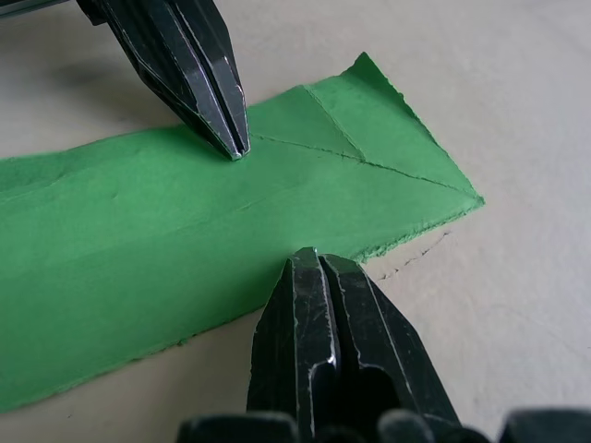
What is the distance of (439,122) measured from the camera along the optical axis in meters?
0.14

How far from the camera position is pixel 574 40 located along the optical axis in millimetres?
182

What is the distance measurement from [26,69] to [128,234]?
0.10 metres

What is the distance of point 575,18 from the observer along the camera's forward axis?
0.19m

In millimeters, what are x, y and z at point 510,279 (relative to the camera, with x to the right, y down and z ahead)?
(65, 18, 108)

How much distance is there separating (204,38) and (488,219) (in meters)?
0.11

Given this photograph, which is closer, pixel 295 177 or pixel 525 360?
pixel 525 360

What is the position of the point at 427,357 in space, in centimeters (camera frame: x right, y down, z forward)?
(2.2, 2.4, 6.1)

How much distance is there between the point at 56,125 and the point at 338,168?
0.10 meters

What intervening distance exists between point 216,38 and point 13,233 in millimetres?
87

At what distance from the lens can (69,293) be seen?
9.5 centimetres

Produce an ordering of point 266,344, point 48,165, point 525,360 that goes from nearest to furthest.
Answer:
point 266,344
point 525,360
point 48,165

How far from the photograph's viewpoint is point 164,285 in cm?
10.0

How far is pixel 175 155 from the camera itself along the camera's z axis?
12.4 cm

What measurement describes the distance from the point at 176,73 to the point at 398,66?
0.10m

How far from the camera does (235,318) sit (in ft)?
0.32

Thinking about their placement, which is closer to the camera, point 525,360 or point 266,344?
point 266,344

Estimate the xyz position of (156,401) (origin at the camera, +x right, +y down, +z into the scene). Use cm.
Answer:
(-3.4, 4.4, 8.6)

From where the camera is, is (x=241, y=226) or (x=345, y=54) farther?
(x=345, y=54)

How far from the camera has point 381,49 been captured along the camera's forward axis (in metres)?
0.17

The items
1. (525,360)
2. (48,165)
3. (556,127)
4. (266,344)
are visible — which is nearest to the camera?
(266,344)

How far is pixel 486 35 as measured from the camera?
179 mm

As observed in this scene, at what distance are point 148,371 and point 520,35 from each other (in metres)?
0.22
